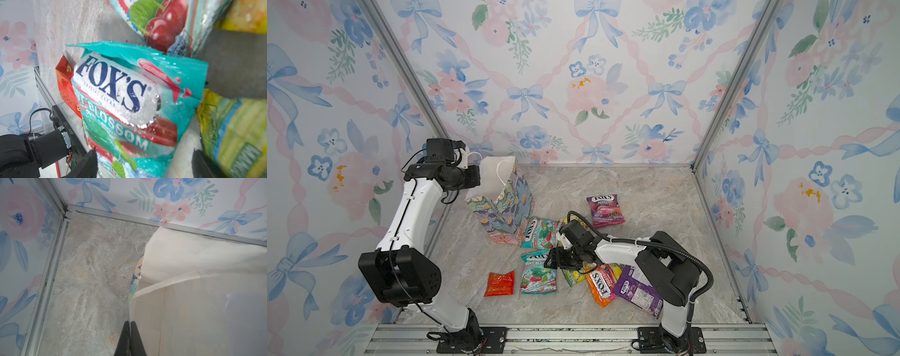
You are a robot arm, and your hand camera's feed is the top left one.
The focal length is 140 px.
How long is a straight line from the fingertips to the teal mint packet at (125,94) in mm? Tell me briefly.
Around 43 mm to the teal mint packet at (125,94).
Robot self-check: advance 200 mm in gripper direction; still short of the red packet at (65,86)? Reply YES or NO.
NO.
Is the red packet at (65,86) leftward or rightward of the gripper? Tell me briefly.
Hmm, left.
